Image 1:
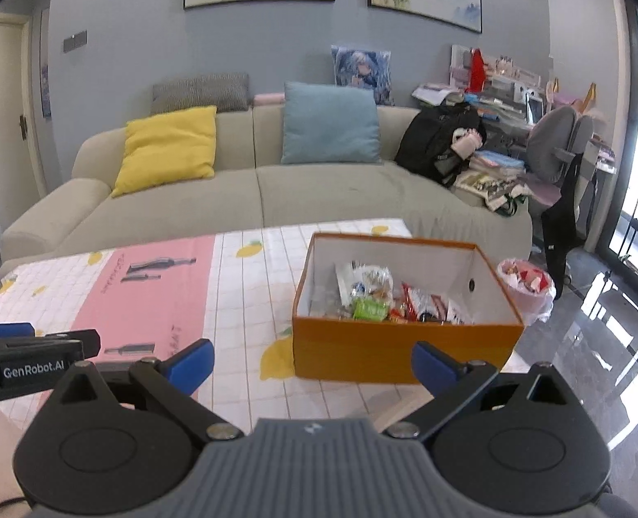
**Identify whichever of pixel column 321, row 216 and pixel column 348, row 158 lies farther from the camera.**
When pixel column 321, row 216 and pixel column 348, row 158 are compared by camera distance, the farther is pixel column 348, row 158.

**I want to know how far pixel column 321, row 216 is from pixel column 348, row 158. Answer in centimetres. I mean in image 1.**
The real-world distance between pixel column 321, row 216 and pixel column 348, row 158 is approximately 54.3 centimetres.

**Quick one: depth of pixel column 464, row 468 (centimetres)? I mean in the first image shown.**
From where the picture was taken, pixel column 464, row 468 is about 4.1 centimetres away.

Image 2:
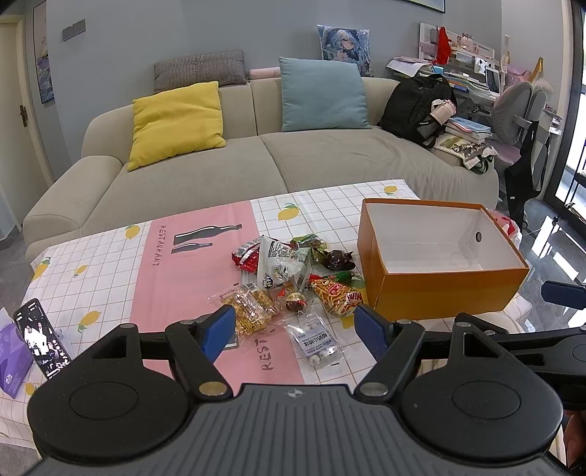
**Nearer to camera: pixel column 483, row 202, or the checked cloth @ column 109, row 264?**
Of pixel column 483, row 202 and the checked cloth @ column 109, row 264, the lower depth value goes to the checked cloth @ column 109, row 264.

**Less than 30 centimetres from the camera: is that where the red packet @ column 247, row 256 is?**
no

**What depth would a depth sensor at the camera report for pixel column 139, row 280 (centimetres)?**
Seen from the camera, pixel column 139, row 280 lies at a depth of 52.8 centimetres.

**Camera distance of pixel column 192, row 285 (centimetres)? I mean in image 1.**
Measured from the camera, pixel column 192, row 285 is 57.9 centimetres away.

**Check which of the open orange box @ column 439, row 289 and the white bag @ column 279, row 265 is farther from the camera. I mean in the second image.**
From the camera's viewpoint, the farther of the open orange box @ column 439, row 289 and the white bag @ column 279, row 265 is the white bag.

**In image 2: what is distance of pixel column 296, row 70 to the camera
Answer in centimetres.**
The scene depth at pixel column 296, row 70 is 117.7 centimetres.

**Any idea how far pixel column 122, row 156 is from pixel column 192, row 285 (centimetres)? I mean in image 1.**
A straight line from pixel column 122, row 156 to pixel column 192, row 285 would be 109.3 centimetres long.

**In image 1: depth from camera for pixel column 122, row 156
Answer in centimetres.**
Pixel column 122, row 156 is at a depth of 120.5 centimetres.

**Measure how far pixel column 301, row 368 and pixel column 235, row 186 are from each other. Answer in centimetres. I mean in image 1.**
Pixel column 235, row 186 lies at a distance from pixel column 301, row 368 of about 84.2 centimetres.

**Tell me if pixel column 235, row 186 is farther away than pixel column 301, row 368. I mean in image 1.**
yes

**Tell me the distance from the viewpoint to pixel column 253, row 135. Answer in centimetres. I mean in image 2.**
The camera is separated from pixel column 253, row 135 by 131.8 centimetres.

